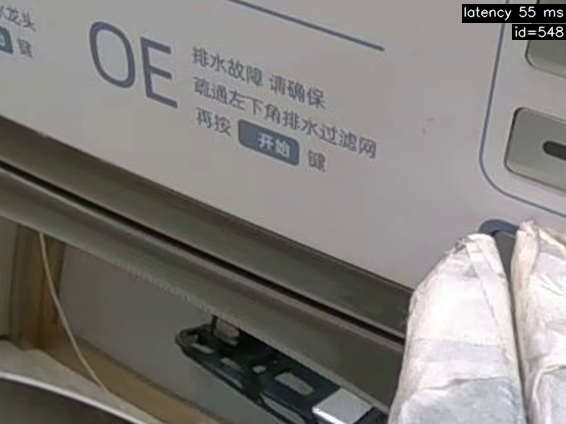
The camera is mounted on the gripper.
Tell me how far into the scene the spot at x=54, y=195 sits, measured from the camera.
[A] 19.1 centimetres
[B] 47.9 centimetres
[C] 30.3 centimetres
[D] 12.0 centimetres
A

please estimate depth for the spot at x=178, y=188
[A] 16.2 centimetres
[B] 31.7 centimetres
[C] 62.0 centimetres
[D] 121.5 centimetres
A

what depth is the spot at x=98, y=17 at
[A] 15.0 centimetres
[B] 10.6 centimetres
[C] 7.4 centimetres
A

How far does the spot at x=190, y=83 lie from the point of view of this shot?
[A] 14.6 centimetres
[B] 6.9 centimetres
A

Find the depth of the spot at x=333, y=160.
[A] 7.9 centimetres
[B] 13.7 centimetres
B

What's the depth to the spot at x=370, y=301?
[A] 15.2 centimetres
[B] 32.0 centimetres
A

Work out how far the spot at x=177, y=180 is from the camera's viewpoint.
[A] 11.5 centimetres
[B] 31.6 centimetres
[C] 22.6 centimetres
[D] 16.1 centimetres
D

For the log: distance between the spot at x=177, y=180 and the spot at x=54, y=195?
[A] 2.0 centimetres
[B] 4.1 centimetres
B

